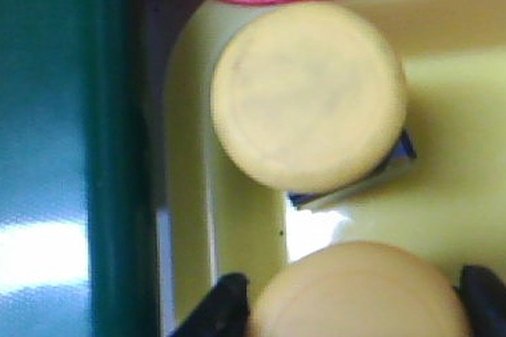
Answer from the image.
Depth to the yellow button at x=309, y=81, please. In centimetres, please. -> 12.5 cm
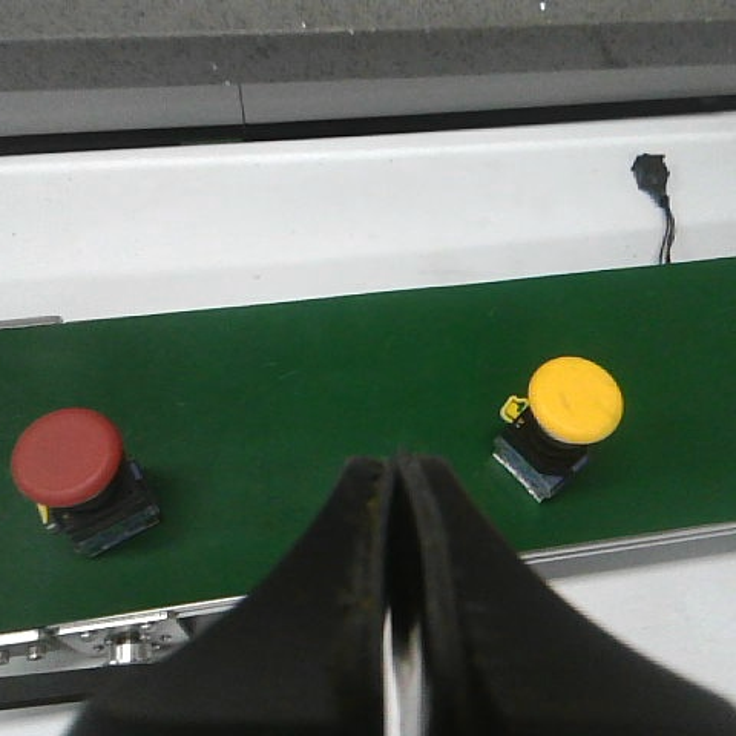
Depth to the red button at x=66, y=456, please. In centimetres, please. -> 28.7 cm
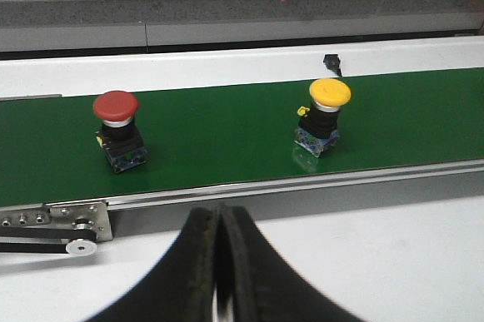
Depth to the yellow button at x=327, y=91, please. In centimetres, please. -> 37.8 cm
